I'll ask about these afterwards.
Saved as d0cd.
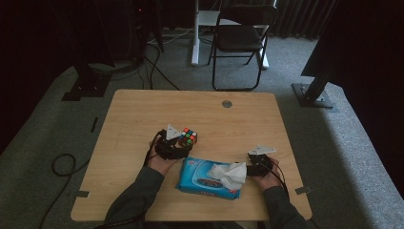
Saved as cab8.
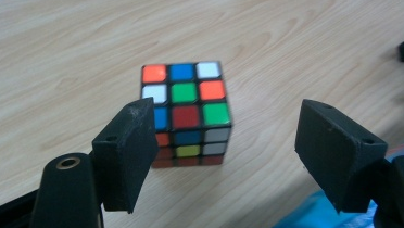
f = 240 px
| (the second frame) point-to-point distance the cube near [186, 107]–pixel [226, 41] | 14.9 centimeters |
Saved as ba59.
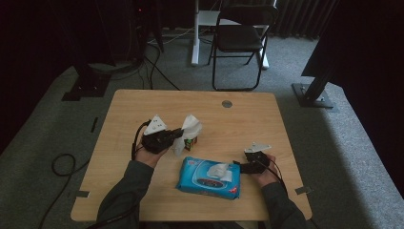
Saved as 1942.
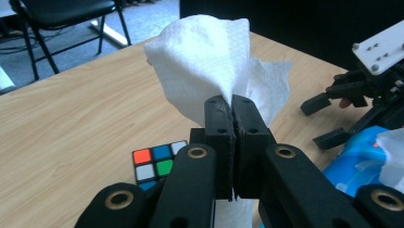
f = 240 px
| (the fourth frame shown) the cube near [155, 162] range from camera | 22.4 centimeters |
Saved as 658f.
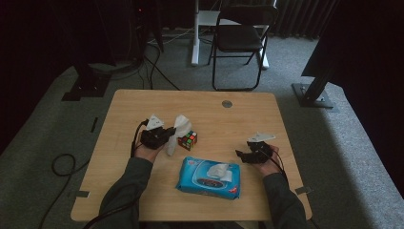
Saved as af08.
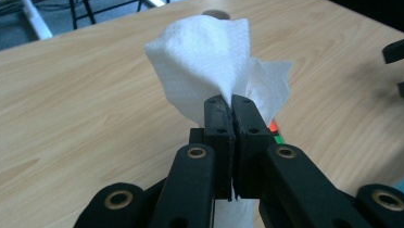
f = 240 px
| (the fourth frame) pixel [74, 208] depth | 24.6 centimeters |
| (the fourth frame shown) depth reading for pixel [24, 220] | 23.5 centimeters |
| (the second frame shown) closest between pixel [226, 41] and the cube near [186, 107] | The cube near [186, 107] |
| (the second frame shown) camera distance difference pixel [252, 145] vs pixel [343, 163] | 12.2 centimeters |
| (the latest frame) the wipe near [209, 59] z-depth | 11.2 centimeters |
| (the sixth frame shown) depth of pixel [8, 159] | 21.4 centimeters |
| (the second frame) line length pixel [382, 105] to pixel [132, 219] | 24.2 centimeters |
